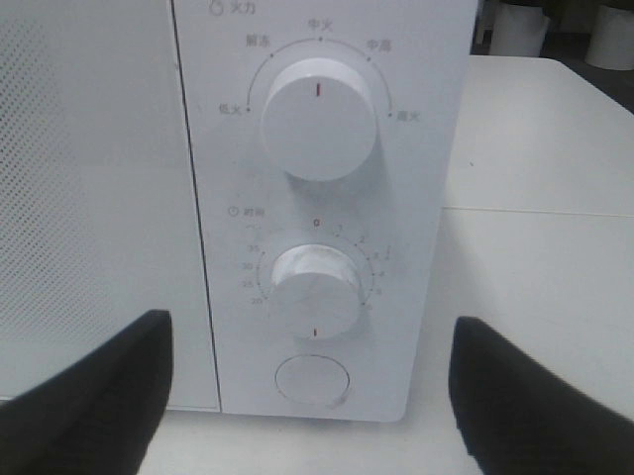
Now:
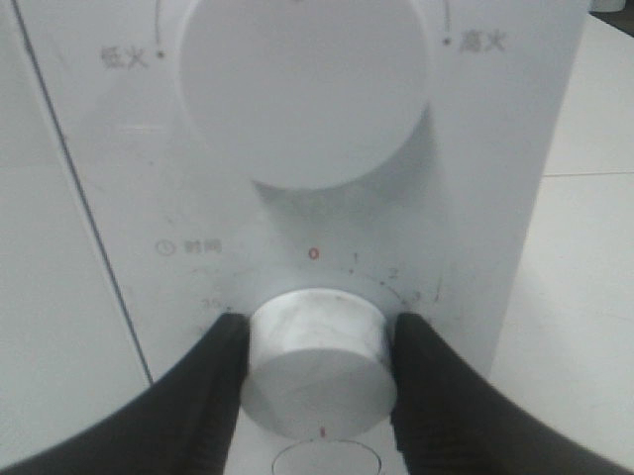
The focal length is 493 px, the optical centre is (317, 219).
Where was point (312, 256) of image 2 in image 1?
[315, 224]
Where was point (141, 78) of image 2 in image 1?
[236, 119]
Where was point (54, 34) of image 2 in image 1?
[198, 95]
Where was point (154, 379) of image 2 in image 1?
[210, 295]
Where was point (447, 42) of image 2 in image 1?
[390, 115]
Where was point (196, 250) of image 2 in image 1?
[250, 214]
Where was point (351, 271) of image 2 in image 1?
[337, 235]
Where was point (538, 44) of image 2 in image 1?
[437, 119]
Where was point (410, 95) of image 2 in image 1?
[366, 140]
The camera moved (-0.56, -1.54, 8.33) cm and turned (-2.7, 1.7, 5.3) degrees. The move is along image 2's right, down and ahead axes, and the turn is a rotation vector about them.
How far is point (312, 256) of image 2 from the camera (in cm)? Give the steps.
In image 1: (315, 224)
Lens distortion: small
Corrected for the turn = (315, 224) rotated by (2.7, -1.7, -5.3) degrees = (300, 202)
Disparity in y = 202 - 256 = -54 px
Pixels from centre = 202 - 219 = -17 px
Depth = (focal length * move down - pixels from centre * move ahead) / disparity = (493 * (-1.54) - (-17) * 8.33) / (-54) = (-759.22 - (-141.61)) / (-54) = -617.61 / (-54) = 11.4 cm
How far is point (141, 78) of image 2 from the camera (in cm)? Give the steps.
In image 1: (236, 119)
Lens distortion: small
Corrected for the turn = (236, 119) rotated by (2.7, -1.7, -5.3) degrees = (210, 103)
Disparity in x = 210 - 141 = 69 px
Pixels from centre = 210 - 317 = -107 px
Depth = (focal length * move right - pixels from centre * move ahead) / disparity = (493 * (-0.56) - (-107) * 8.33) / 69 = (-276.08 - (-891.31)) / 69 = 615.23 / 69 = 8.9 cm
